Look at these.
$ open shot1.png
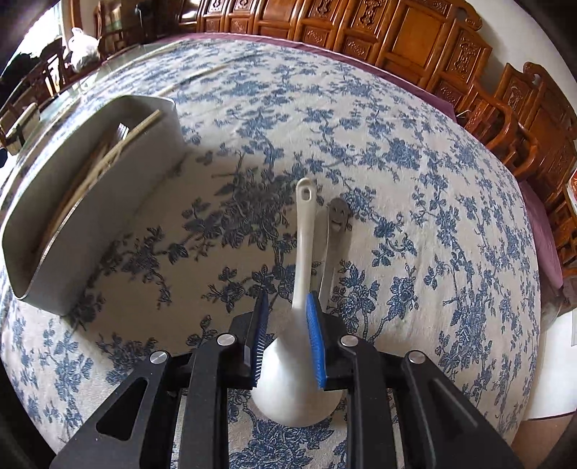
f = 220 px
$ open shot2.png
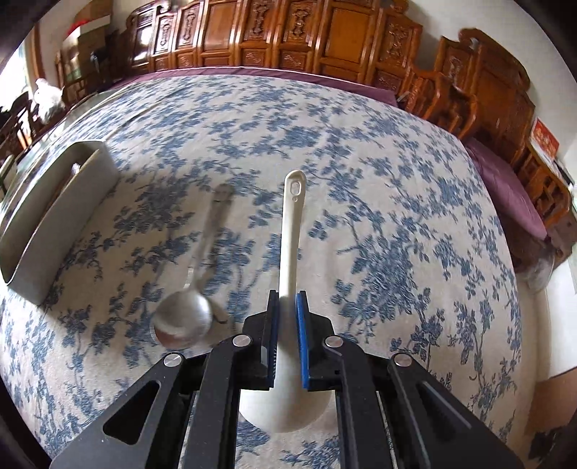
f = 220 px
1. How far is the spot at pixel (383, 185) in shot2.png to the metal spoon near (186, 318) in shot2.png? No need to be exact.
approx. 24 cm
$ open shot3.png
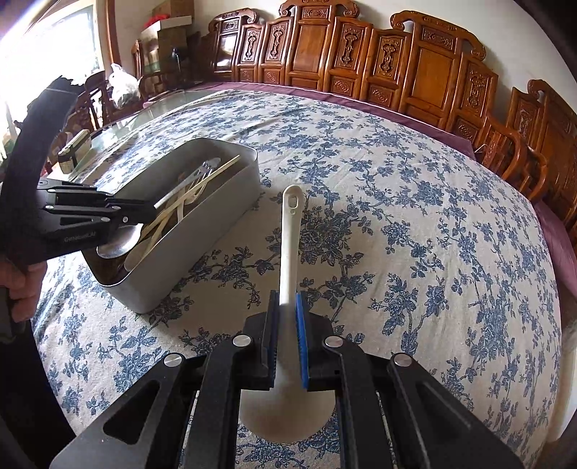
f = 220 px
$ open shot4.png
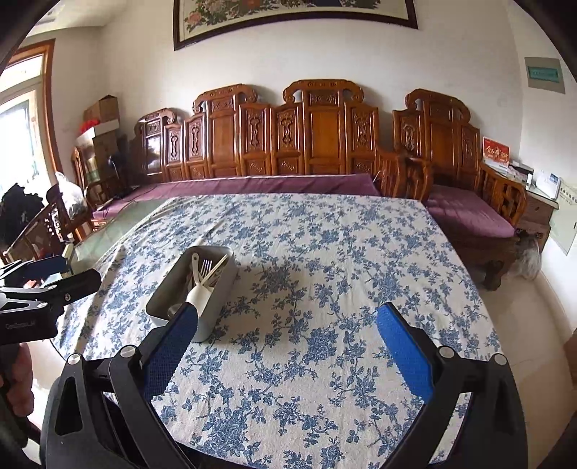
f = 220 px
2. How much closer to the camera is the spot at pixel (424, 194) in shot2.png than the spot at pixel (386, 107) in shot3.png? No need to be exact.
68 cm
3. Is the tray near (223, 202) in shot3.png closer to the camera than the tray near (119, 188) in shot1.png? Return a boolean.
false
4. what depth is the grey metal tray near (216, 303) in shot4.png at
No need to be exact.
approx. 37 cm
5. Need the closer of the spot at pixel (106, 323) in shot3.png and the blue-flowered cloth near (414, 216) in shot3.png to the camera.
the spot at pixel (106, 323) in shot3.png
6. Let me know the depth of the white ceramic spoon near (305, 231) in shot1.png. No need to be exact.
approx. 16 cm
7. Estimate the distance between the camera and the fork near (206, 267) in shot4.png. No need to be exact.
approx. 45 cm
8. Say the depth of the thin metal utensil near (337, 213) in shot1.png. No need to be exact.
approx. 18 cm
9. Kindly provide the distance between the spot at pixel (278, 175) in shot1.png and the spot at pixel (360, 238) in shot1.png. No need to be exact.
approx. 9 cm
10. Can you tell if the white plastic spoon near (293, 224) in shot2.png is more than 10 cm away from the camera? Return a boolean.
true
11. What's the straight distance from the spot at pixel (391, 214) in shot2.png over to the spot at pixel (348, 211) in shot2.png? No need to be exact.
approx. 5 cm
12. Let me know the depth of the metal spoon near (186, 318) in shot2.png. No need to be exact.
approx. 14 cm
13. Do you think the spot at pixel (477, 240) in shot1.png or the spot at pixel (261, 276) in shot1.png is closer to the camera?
the spot at pixel (261, 276) in shot1.png
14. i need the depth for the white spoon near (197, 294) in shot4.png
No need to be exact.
approx. 36 cm
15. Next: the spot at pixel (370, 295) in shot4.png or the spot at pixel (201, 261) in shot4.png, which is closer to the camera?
the spot at pixel (370, 295) in shot4.png
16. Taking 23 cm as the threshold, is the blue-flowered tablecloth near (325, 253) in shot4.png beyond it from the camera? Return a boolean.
true
